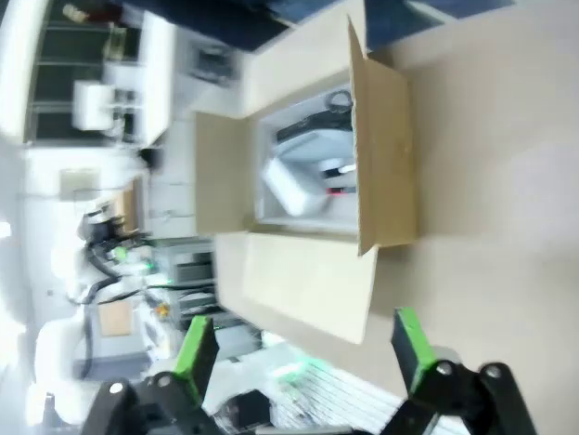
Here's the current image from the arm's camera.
How far back from the lens is point 504,18?
[A] 0.216 metres
[B] 0.320 metres
[B]
How far back from the lens is point 19,385?
[A] 2.666 metres
[B] 1.823 metres
[C] 1.247 metres
[D] 3.900 metres
[A]
How far back from the lens is point 315,254?
[A] 0.118 metres
[B] 0.507 metres
[C] 0.244 metres
[B]
How far back from the lens is point 560,331?
[A] 0.541 metres
[B] 0.287 metres
[B]
